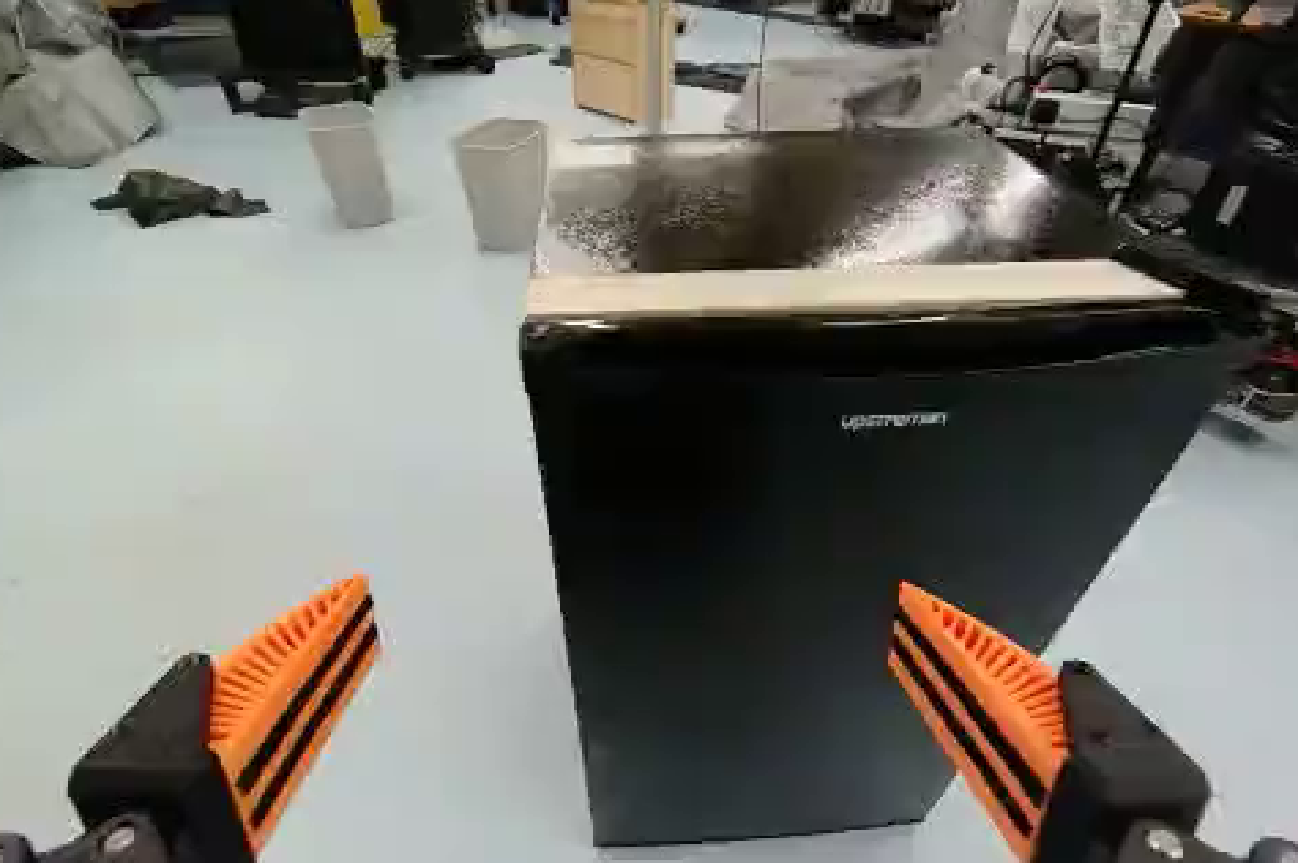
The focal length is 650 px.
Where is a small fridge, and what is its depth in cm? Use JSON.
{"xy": [859, 561], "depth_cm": 52.2}
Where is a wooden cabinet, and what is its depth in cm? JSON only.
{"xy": [621, 50], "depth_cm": 319.2}
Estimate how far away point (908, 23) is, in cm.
547.8
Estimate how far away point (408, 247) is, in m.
2.36
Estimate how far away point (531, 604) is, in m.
1.17
